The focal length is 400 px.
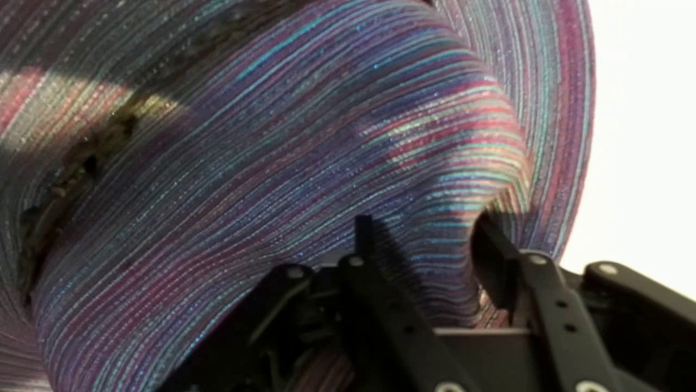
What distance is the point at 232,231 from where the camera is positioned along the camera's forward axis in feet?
0.467

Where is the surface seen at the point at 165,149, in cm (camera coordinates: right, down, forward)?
(-6.5, -1.7, 14.1)

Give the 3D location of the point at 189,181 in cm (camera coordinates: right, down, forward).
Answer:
(-5.7, -0.6, 14.0)

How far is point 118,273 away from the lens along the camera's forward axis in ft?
0.473

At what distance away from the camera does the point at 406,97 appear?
13.3cm

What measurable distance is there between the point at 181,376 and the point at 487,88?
12.1cm

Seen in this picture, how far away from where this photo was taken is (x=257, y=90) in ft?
0.447

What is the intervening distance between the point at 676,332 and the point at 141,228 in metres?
0.171

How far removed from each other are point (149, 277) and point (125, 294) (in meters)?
0.011

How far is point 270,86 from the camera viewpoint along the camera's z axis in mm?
136

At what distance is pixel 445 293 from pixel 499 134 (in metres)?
0.057

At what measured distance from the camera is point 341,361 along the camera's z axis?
105 mm

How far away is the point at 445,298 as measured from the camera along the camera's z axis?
0.453ft

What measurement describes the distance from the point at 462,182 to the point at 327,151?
0.047 m

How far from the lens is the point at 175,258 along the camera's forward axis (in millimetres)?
144

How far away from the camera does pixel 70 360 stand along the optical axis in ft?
0.486

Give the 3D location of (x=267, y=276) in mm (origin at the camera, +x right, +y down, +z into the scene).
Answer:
(-26, 24, 123)

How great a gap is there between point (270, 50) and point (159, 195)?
2.53 inches
